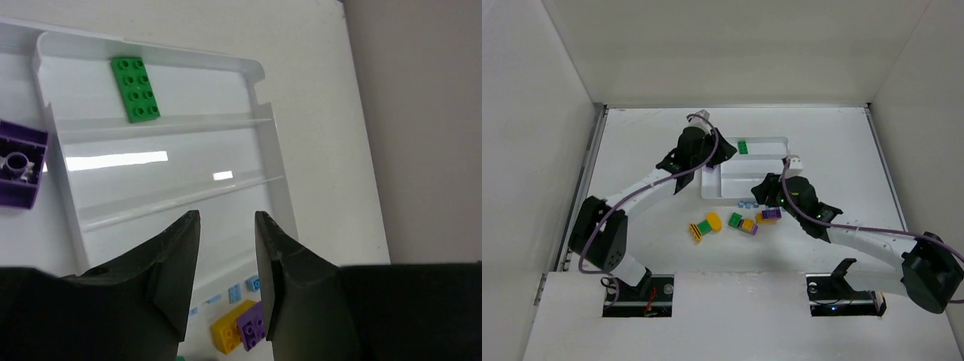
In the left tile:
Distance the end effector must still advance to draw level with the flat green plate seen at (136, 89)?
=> about 18.1 centimetres
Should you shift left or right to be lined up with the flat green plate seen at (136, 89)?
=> left
